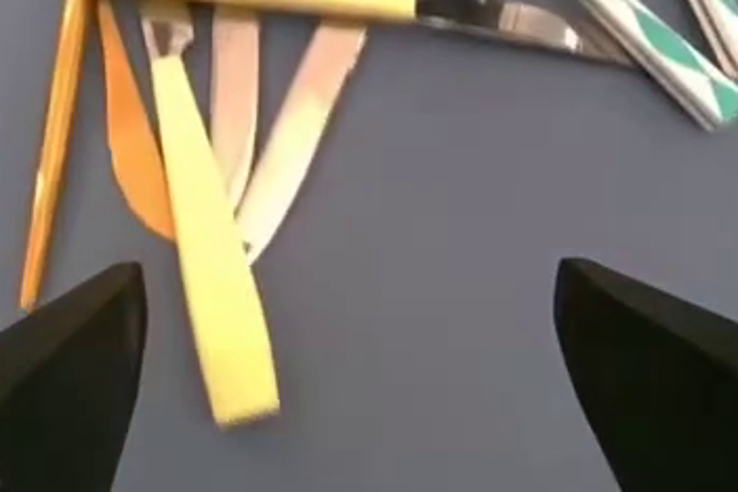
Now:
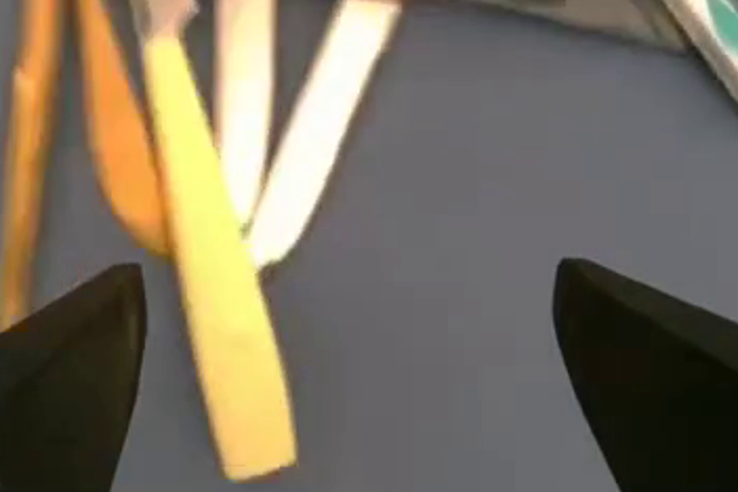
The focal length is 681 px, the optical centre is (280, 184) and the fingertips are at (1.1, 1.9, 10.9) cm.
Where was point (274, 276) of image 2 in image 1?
[262, 259]
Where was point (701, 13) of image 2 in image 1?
[632, 28]
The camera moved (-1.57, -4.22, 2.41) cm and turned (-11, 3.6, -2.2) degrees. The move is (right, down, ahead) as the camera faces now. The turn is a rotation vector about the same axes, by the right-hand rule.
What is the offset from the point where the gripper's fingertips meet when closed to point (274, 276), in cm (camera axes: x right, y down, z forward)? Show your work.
In image 1: (262, 259)
Lens distortion: small
Corrected for the turn = (262, 259) rotated by (11, -3.6, 2.2) degrees = (219, 126)
Disparity in y = 126 − 276 = -150 px
Pixels from centre = 126 − 184 = -58 px
Depth = (focal length × move down − pixels from centre × move ahead) ÷ disparity = (681 × (-4.22) − (-58) × 2.41) ÷ (-150) = (-2873.82 − (-139.78)) ÷ (-150) = -2734.04 ÷ (-150) = 18.2 cm
Right of the camera = (x − centre x) × depth ÷ focal length = (274 − 280) × 18.2 ÷ 681 = -0.2 cm
Down from the camera = (y − centre y) × depth ÷ focal length = (276 − 184) × 18.2 ÷ 681 = 2.5 cm
Offset = (right, down, depth) − fingertips = (-0.2, 2.5, 18.2) − (1.1, 1.9, 10.9) = (-1.3, 0.6, 7.3) cm
Is that point where the fingertips would close? no
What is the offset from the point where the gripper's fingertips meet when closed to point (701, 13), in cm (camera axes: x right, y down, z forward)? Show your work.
In image 1: (632, 28)
Lens distortion: small
Corrected for the turn = (632, 28) rotated by (11, -3.6, 2.2) degrees = (608, -97)
Disparity in y = -97 − 13 = -110 px
Pixels from centre = -97 − 184 = -281 px
Depth = (focal length × move down − pixels from centre × move ahead) ÷ disparity = (681 × (-4.22) − (-281) × 2.41) ÷ (-110) = (-2873.82 − (-677.21)) ÷ (-110) = -2196.61 ÷ (-110) = 20.0 cm
Right of the camera = (x − centre x) × depth ÷ focal length = (701 − 280) × 20.0 ÷ 681 = 12.4 cm
Down from the camera = (y − centre y) × depth ÷ focal length = (13 − 184) × 20.0 ÷ 681 = -5.0 cm
Offset = (right, down, depth) − fingertips = (12.4, -5.0, 20.0) − (1.1, 1.9, 10.9) = (11.3, -6.9, 9.1) cm
Is that point where the fingertips would close? no
